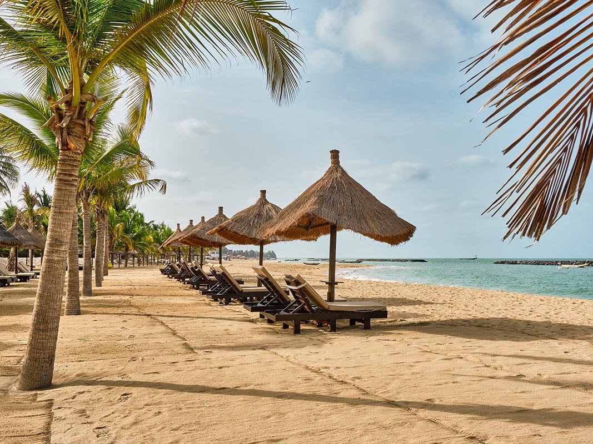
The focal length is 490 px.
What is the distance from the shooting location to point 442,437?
3.02 m

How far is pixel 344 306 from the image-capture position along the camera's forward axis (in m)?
7.24

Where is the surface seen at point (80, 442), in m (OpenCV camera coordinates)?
(-1.30, 1.33, 2.97)

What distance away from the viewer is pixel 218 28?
4.36 m

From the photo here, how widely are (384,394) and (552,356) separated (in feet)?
8.87

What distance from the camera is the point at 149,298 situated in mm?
12410

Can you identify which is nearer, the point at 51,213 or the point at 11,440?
the point at 11,440

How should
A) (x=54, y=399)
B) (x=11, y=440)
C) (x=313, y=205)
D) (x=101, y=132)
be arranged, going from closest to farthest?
(x=11, y=440) → (x=54, y=399) → (x=313, y=205) → (x=101, y=132)

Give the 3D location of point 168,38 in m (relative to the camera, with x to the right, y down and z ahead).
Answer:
(-1.20, -1.73, 4.60)

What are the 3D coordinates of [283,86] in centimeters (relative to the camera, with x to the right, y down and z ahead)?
(-13, -129, 467)

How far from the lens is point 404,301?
12599 millimetres

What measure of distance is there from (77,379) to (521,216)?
425 centimetres

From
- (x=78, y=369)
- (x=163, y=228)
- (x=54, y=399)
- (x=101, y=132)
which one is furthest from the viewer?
(x=163, y=228)

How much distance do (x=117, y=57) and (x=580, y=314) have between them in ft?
33.4

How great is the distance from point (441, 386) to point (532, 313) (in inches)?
284

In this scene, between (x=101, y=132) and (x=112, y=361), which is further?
(x=101, y=132)

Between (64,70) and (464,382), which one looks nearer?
(464,382)

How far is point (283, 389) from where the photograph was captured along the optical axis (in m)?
4.09

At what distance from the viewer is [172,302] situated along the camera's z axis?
11502 millimetres

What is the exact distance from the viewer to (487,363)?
508 cm

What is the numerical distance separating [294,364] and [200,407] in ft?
5.13

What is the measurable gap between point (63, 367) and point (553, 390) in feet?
14.7

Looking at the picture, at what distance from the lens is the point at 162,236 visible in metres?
50.2
